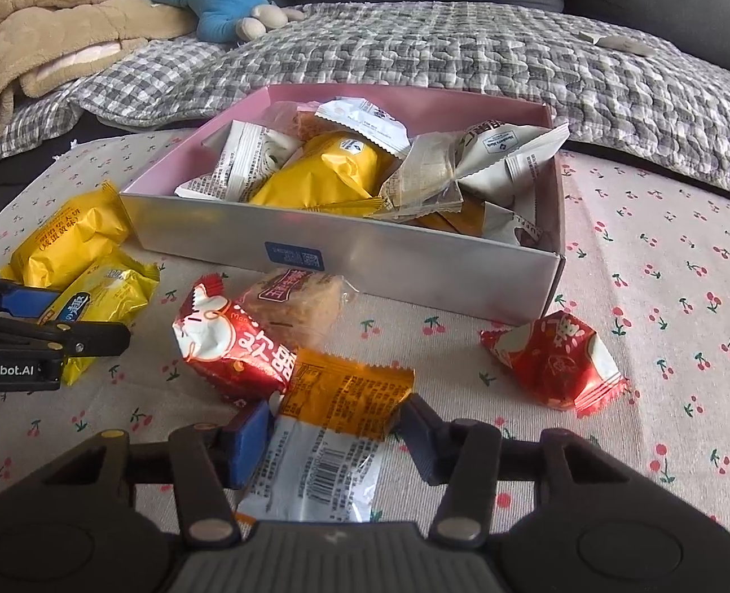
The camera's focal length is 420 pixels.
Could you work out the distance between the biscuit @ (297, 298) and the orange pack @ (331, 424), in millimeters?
68 millimeters
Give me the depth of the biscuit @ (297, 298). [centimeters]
17.4 centimeters
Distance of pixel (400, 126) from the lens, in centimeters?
26.2 centimeters
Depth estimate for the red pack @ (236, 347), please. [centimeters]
14.7 centimeters
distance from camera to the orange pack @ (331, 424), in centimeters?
12.1 centimeters
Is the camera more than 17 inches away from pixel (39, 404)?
no
